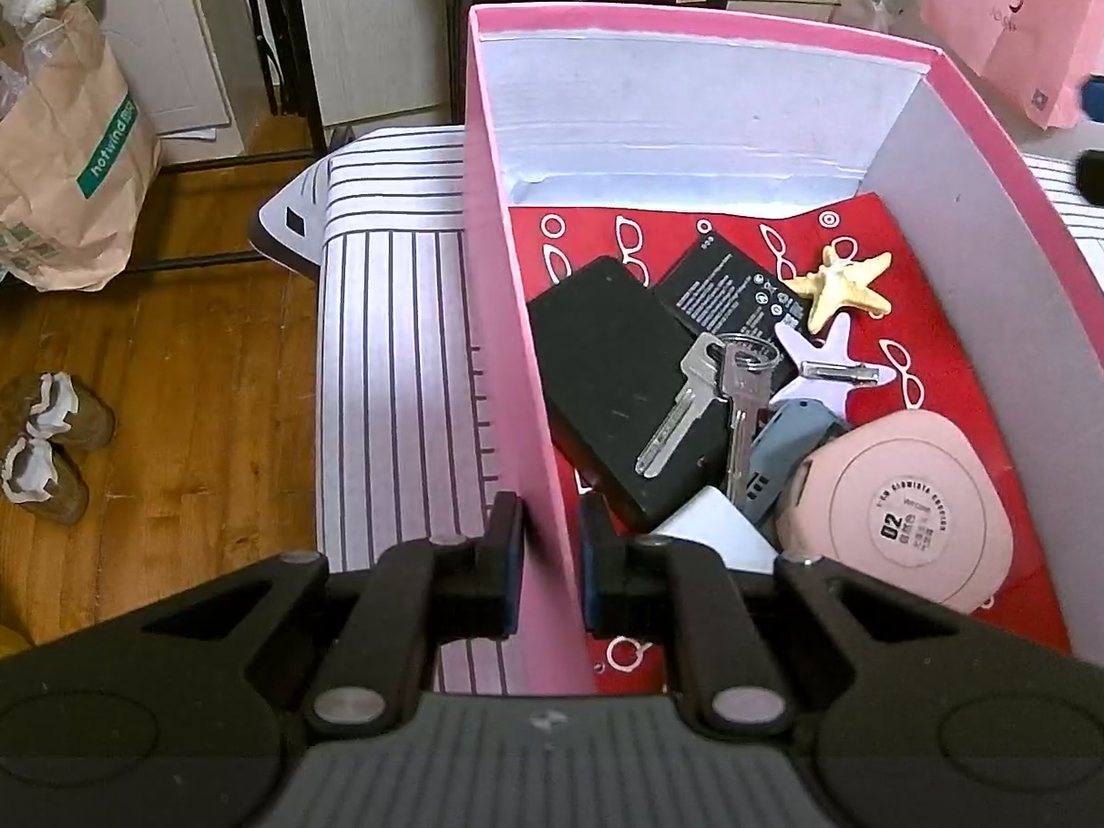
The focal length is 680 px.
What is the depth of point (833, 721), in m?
0.05
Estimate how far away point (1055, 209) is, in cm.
19.9
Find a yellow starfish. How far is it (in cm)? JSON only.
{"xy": [842, 282], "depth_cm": 27.0}
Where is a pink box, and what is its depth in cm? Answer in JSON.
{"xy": [604, 106], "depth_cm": 25.9}
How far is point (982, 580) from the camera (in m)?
0.17
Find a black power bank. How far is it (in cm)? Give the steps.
Location: (608, 341)
Edge pixels: (557, 283), (692, 493)
Apparent size = sqrt((692 - 557)**2 + (493 - 283)**2) = 250 px
Actual size ~ 9.0 cm
Distance = focal length * actual size / apparent size = 680 * 9.0 / 250 = 24.5 cm
